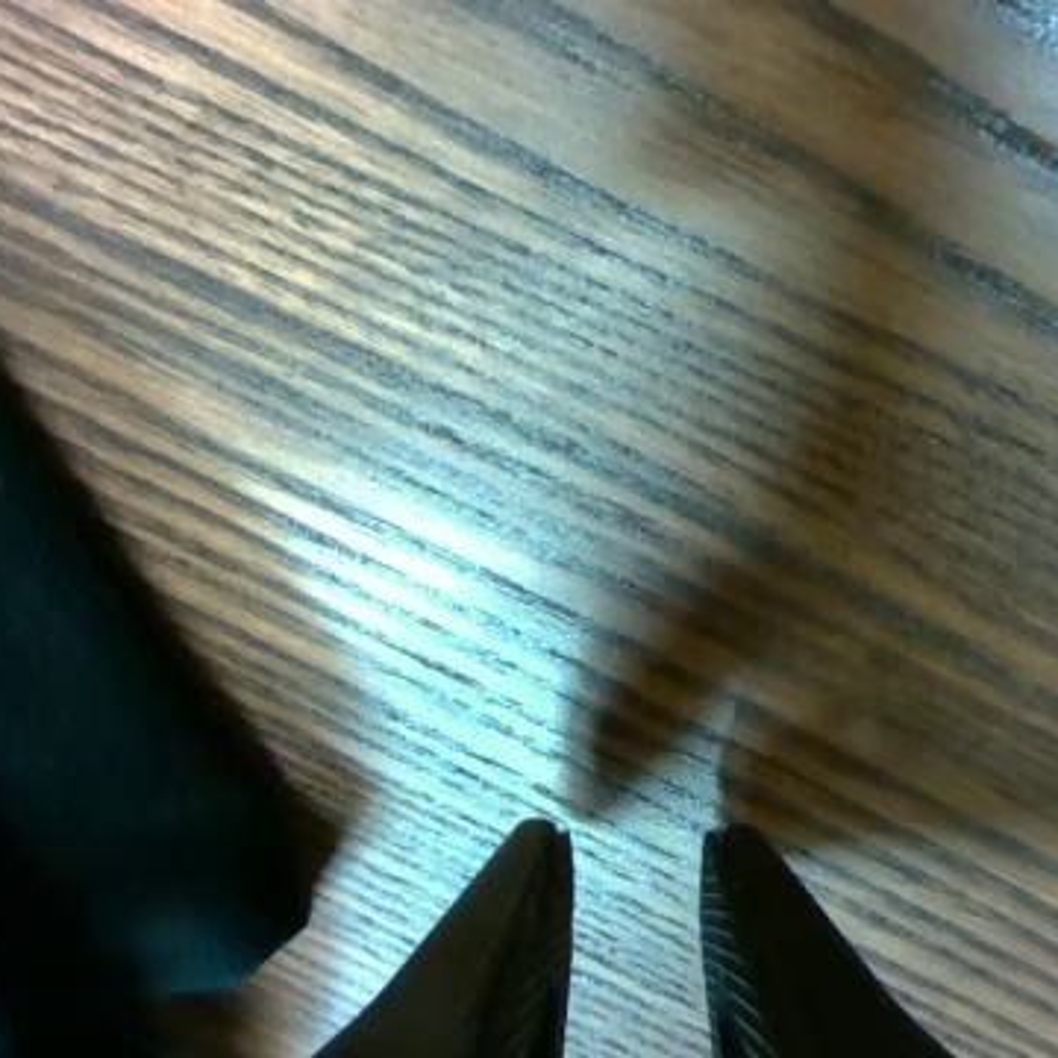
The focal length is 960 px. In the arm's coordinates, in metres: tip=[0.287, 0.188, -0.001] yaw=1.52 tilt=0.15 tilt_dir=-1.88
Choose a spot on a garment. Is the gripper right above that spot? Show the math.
Garment: at (4, 862)
Going straight down, the gripper lands at: (642, 818)
Error right in the picture ≈ -0.076 m
Error up in the picture ≈ -0.011 m
Picture right, in the arm's axes = (cos(yaw), sin(yaw)) = (cos(1.52), sin(1.52)) = (0.051, 0.999)
Picture up, in the arm's axes = (-sin(yaw), cos(yaw)) = (-0.999, 0.051)
Move = error right × picture right + error up × picture up = -0.076 × (0.051, 0.999) + (-0.011) × (-0.999, 0.051) = (0.007, -0.076) m
Goal = tip + move = (0.287, 0.188) + (0.007, -0.076) = (0.294, 0.112) m
Length of the move = √(0.007² + (-0.076)²) = 0.076 m
Lined up (within 0.02 m)? 0.076 ≥ 0.02, so no
